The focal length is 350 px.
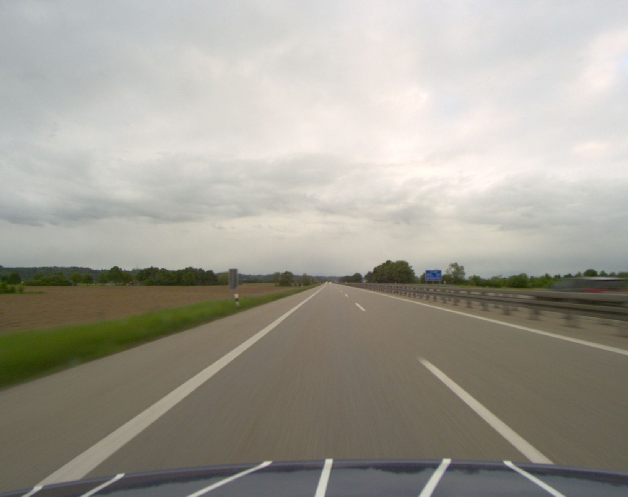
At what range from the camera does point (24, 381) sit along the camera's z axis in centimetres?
620

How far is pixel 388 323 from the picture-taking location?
12.5 meters

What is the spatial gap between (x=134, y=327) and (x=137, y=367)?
408cm

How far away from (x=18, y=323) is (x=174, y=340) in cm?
2175

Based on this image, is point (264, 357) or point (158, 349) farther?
point (158, 349)

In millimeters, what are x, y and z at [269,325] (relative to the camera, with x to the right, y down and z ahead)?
(-1729, 3090, 13746)

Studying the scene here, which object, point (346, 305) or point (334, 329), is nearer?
point (334, 329)

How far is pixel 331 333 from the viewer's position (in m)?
10.9

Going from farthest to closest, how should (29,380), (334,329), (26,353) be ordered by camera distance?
1. (334,329)
2. (26,353)
3. (29,380)

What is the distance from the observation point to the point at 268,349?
864cm

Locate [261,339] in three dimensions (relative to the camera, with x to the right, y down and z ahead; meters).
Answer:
(-1.58, 2.75, 10.39)

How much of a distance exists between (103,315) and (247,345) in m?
27.4

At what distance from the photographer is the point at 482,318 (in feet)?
42.8

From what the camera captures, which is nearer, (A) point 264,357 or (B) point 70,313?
(A) point 264,357

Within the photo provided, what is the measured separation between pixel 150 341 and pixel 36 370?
3.75 m

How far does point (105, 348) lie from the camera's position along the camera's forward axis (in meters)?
8.58

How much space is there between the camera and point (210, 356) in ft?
26.7

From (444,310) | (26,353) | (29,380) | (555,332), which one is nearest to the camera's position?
(29,380)

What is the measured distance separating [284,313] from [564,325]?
12.7m

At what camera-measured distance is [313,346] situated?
8839mm

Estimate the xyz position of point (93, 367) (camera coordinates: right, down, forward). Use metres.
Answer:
(-4.76, 2.58, 7.55)

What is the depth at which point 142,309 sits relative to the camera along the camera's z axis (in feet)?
128

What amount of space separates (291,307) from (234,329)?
9.93 meters
